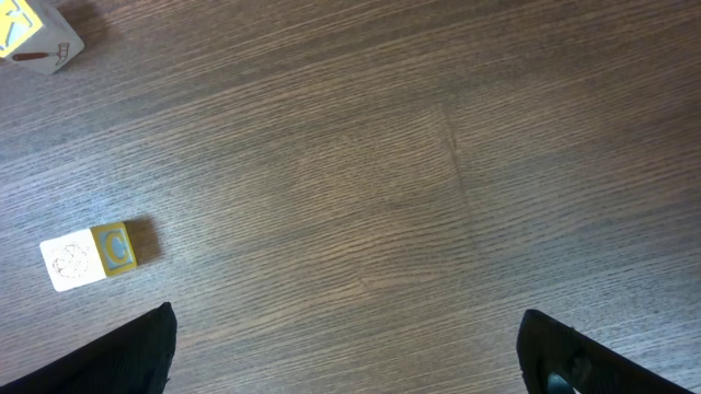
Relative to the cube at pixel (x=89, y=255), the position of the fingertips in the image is lower.
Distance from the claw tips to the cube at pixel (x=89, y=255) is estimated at 17 centimetres.
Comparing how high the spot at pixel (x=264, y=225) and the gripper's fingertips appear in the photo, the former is higher.
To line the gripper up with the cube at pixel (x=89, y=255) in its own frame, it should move 14 centimetres to the left and 4 centimetres down.
